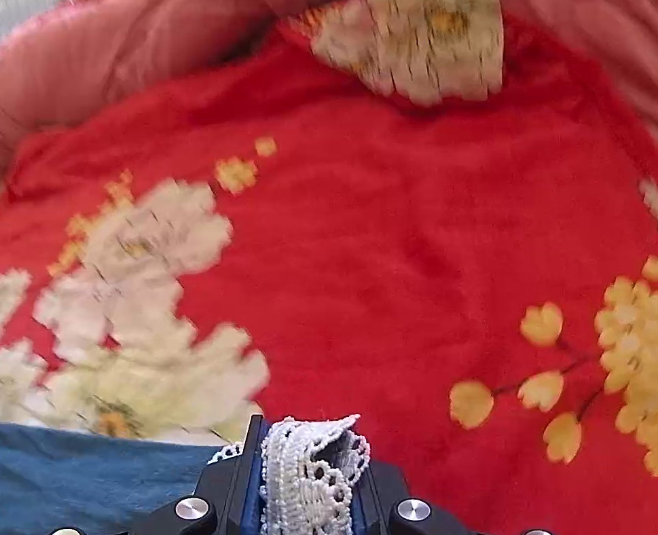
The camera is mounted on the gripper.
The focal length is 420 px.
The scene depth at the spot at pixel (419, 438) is 13.6 centimetres.
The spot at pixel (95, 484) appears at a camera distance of 14.4 centimetres.
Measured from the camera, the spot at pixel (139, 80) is 43.8 centimetres away.
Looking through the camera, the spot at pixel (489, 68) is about 24.3 centimetres away.
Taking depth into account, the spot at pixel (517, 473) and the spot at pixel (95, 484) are 17.2 centimetres apart.
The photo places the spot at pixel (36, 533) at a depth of 12.5 centimetres.
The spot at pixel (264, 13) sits 36.6 centimetres from the camera.
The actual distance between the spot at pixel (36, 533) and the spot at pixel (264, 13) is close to 45.5 centimetres.
